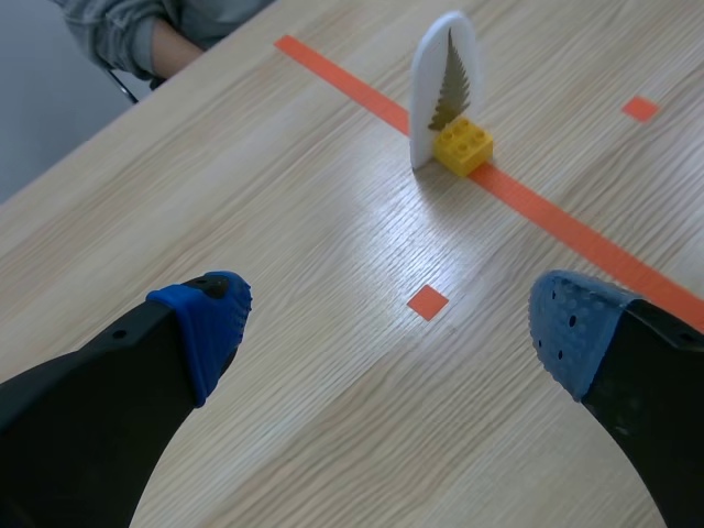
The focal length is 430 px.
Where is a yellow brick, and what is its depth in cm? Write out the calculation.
Position in the image: (463, 145)
Edges: (442, 130), (483, 162)
Apparent size = sqrt((483 - 442)^2 + (162 - 130)^2) = 52 px
Real size: about 3.9 cm
Depth = focal length * real size / apparent size = 430 * 3.9 / 52 = 32.2 cm
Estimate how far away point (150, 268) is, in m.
0.365
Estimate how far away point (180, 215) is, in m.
0.383
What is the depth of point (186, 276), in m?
0.352
